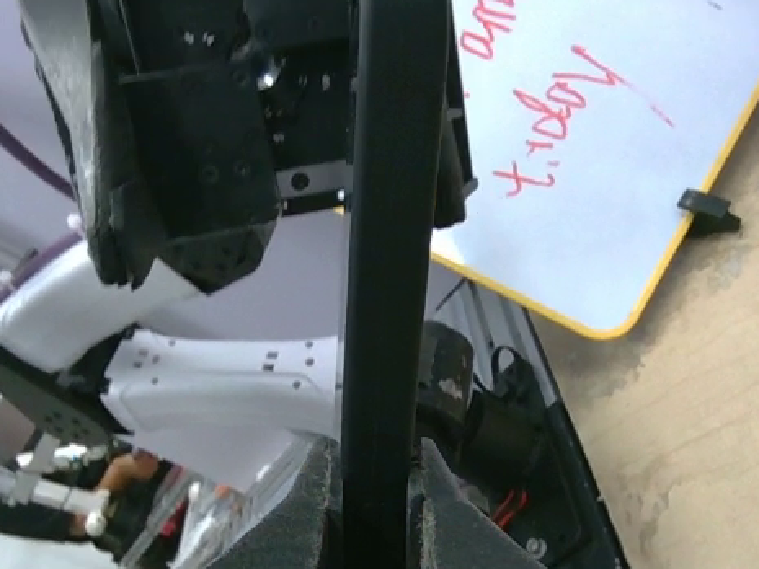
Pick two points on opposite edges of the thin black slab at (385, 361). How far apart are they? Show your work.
Physical span ≈ 1.1 cm
Opposite edges: (342, 360), (419, 363)
Span in the image = √((419 - 342)² + (363 - 360)²) = 77 px
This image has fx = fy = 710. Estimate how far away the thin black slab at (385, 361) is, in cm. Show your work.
Distance from the camera = focal length · physical span / span in the image = 710 · 1.1 / 77 = 10.1 cm
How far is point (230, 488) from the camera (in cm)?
124.3
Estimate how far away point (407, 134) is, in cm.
9.1
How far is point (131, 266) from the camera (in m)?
0.158
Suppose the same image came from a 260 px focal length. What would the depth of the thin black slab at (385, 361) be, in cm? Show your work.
Distance from the camera = focal length · physical span / span in the image = 260 · 1.1 / 77 = 3.7 cm
